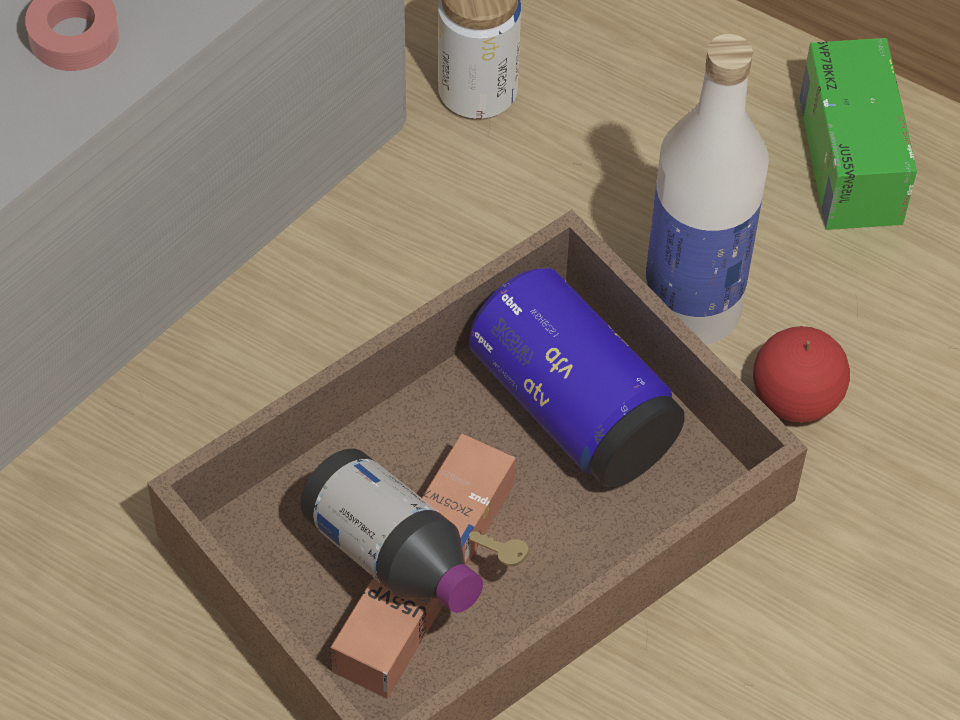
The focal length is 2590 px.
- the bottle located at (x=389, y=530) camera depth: 1.74 m.
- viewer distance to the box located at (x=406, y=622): 1.77 m.
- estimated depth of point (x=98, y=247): 1.79 m.
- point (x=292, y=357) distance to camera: 1.93 m.
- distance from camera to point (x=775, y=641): 1.81 m.
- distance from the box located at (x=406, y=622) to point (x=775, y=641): 0.26 m.
